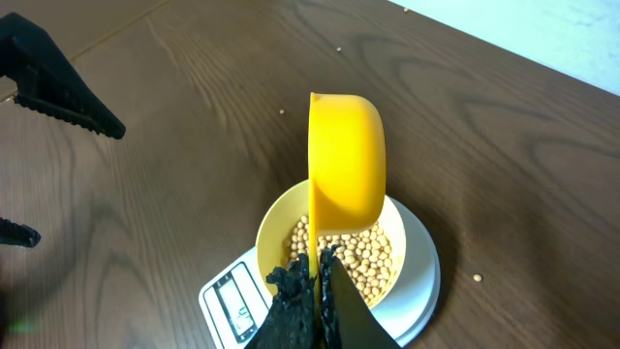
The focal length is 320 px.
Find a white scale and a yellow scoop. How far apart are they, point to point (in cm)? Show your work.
White scale: pixel (235, 296), depth ≈ 30.7 cm
Yellow scoop: pixel (345, 127), depth ≈ 10.5 cm
Difference across the image ≈ 15.9 cm
Depth difference = 30.7 - 10.5 = 20.2 cm
Straight-line distance = sqrt(difference across the image^2 + depth difference^2) = sqrt(15.9^2 + 20.2^2) = 25.7 cm
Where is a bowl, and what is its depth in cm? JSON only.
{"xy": [289, 207], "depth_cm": 28.6}
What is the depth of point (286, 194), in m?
0.28
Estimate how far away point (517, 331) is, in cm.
24.9
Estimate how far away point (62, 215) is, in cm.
46.0
